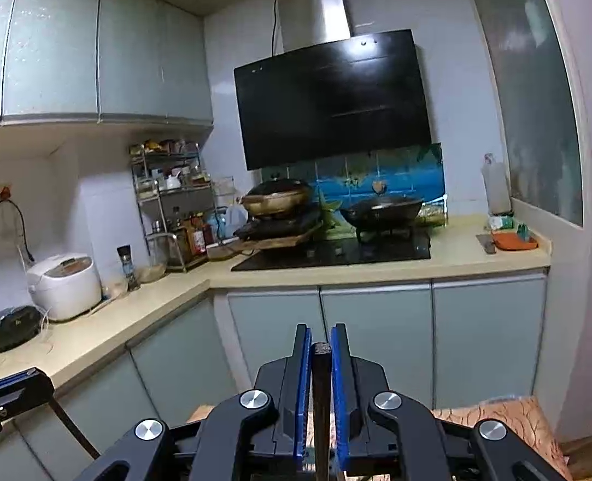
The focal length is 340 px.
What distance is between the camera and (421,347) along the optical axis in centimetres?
101.6

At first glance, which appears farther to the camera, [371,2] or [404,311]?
[371,2]

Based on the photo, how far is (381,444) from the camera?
0.205 feet

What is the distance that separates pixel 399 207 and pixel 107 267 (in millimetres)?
1144

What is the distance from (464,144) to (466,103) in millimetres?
192

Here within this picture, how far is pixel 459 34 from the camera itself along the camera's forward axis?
118.7cm

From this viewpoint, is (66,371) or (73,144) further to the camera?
(73,144)

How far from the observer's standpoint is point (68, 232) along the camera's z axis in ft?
3.913

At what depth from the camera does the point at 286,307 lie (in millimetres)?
1152

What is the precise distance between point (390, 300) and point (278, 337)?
1.437ft

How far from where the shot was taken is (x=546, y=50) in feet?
1.930

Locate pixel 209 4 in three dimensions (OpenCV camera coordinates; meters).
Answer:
(-0.496, -1.284, 1.463)

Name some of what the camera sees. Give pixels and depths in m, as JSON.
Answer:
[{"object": "hob", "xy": [335, 250], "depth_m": 1.297}]

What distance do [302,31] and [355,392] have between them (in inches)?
64.36

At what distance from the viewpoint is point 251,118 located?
1.498 meters

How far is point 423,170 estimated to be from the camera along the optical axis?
140.3 centimetres

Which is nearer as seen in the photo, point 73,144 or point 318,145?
point 73,144

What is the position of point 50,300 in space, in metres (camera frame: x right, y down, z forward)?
(-0.854, 0.193, 0.921)
